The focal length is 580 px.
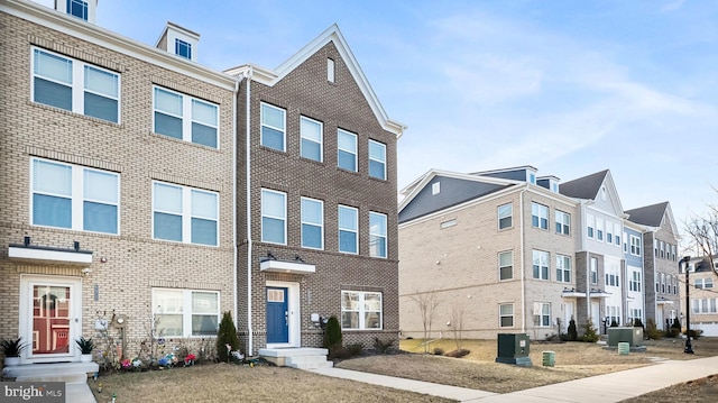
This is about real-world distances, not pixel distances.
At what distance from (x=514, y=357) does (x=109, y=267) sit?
40.7 ft

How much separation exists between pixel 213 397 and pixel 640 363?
16.6 metres

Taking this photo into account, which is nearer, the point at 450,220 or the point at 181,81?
the point at 181,81

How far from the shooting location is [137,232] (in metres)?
16.0

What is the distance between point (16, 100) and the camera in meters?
14.1

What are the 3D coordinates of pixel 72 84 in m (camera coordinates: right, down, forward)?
(-7.52, -3.06, 15.18)

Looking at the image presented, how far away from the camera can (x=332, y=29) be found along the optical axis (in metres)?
21.4

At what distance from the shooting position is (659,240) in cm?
4875

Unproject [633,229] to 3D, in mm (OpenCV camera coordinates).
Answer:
(21581, 2207, 45500)

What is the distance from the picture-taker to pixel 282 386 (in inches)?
492

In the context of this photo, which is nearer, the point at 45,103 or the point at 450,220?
the point at 45,103

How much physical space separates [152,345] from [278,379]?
4324mm

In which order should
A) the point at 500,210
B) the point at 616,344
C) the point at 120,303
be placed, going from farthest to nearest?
the point at 500,210 > the point at 616,344 > the point at 120,303

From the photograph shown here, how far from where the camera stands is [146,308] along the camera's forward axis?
15.9 metres

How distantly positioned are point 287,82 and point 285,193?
386cm

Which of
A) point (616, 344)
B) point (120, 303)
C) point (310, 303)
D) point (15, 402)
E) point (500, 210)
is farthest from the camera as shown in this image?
point (500, 210)

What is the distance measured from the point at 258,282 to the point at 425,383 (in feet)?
21.8

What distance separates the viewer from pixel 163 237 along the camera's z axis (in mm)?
16609

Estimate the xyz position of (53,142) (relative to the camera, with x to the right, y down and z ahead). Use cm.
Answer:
(-773, -150, 1462)

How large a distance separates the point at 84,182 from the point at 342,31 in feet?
36.5

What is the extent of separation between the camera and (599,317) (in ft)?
124

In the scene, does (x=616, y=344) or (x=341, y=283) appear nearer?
(x=341, y=283)

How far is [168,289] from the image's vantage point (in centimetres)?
1648
